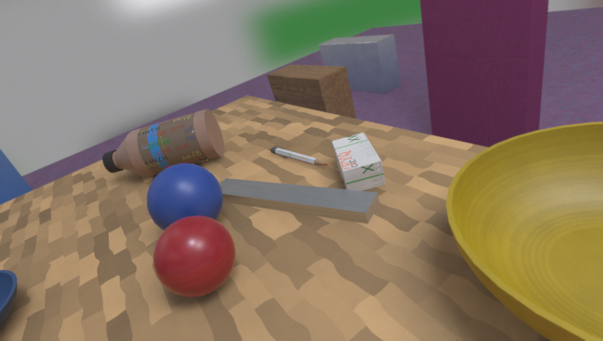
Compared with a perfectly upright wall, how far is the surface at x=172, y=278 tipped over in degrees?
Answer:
~14°
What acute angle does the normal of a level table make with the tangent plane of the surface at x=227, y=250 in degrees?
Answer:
~7°
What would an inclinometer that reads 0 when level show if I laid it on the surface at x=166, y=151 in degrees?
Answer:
~83°
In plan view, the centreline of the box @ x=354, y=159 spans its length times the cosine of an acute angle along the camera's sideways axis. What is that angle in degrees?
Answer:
~86°
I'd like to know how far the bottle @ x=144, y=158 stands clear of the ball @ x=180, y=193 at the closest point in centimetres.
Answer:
~10.1 cm
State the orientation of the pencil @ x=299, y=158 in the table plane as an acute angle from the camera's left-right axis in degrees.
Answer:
~48°
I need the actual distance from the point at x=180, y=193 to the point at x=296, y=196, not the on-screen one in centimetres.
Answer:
~10.0 cm
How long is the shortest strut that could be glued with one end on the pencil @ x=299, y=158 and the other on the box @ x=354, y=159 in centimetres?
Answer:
~1.0 cm
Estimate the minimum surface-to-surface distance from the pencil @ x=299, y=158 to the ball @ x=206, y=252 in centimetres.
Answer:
~14.0 cm
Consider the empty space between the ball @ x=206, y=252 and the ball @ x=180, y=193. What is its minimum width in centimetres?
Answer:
~2.1 cm
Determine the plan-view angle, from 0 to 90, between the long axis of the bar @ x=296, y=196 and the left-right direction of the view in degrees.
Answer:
~31°
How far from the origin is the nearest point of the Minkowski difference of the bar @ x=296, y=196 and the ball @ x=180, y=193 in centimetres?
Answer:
~1.2 cm
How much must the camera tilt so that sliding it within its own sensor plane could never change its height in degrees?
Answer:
~62°
